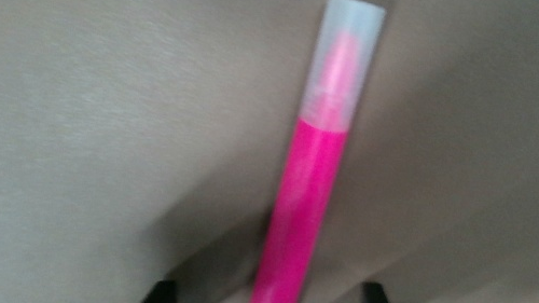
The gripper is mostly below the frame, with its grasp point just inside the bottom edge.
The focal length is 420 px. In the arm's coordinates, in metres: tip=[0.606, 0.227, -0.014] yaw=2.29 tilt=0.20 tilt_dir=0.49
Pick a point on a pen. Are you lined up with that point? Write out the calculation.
Pen: at (302, 211)
Going straight down, the gripper lands at: (272, 301)
Offset right in the picture: about 0.013 m
Offset up in the picture: about 0.046 m
Picture right, in the arm's axes = (cos(yaw), sin(yaw)) = (cos(2.29), sin(2.29)) = (-0.659, 0.752)
Picture up, in the arm's axes = (-sin(yaw), cos(yaw)) = (-0.752, -0.659)
Move = offset right * picture right + offset up * picture up = 0.013 * (-0.659, 0.752) + 0.046 * (-0.752, -0.659) = (-0.043, -0.021) m
Goal = tip + move = (0.606, 0.227) + (-0.043, -0.021) = (0.563, 0.206) m
Distance to move = sqrt((-0.043)^2 + (-0.021)^2) = 0.048 m
Lined up (within 0.02 m)? 0.048 >= 0.02, so no
